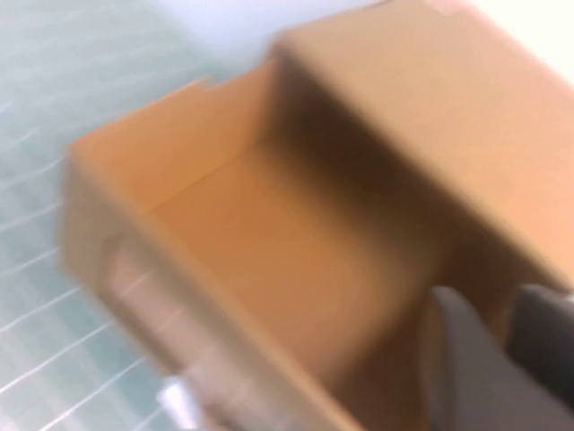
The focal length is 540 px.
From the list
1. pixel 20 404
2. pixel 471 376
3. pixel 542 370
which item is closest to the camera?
pixel 471 376

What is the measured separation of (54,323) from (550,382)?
0.421 metres

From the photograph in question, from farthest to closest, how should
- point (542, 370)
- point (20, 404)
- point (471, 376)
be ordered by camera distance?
point (20, 404) → point (542, 370) → point (471, 376)

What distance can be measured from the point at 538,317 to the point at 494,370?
0.095 feet

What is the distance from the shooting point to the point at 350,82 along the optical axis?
390 millimetres

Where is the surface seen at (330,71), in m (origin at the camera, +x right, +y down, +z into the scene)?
(0.036, -0.108, 0.391)

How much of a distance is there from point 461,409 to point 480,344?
0.069ft

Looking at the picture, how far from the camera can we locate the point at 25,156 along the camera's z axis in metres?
0.540

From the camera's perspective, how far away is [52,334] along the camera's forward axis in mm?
440

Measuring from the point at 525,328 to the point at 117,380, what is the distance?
390 millimetres

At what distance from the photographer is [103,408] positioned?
42.0cm

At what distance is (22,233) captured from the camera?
485mm

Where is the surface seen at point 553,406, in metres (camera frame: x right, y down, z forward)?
(0.035, 0.023, 0.069)

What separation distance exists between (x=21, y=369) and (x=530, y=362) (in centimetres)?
40.3

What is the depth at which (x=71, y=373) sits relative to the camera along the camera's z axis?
42.7 centimetres

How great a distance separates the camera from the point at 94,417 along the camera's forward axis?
16.27 inches

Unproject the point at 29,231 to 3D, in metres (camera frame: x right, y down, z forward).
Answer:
(-0.224, 0.009, 0.489)

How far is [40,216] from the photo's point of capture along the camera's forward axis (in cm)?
50.3

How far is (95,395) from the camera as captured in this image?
1.390 ft

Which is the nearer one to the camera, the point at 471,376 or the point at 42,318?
the point at 471,376

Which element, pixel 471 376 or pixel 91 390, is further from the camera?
pixel 91 390

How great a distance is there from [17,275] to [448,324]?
0.441 metres

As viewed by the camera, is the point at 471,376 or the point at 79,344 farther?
the point at 79,344
